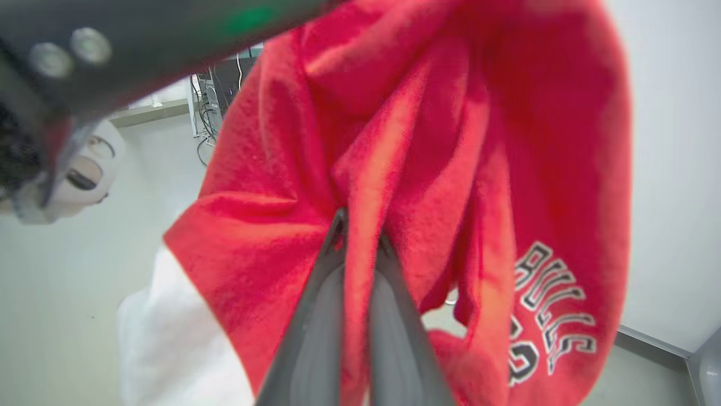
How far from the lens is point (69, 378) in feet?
1.762

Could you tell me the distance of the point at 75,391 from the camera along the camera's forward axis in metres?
0.514

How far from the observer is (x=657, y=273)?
0.472 meters

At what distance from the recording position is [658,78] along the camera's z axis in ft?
1.223

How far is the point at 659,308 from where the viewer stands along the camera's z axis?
0.492 metres

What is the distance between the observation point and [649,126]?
1.317 feet

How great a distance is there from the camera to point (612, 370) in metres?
0.548

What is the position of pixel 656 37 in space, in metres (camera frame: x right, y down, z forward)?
(0.421, -0.231, 0.356)

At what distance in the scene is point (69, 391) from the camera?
0.514 m

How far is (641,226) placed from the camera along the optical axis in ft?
1.506

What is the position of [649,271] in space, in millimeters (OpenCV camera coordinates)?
(538, 130, 478)
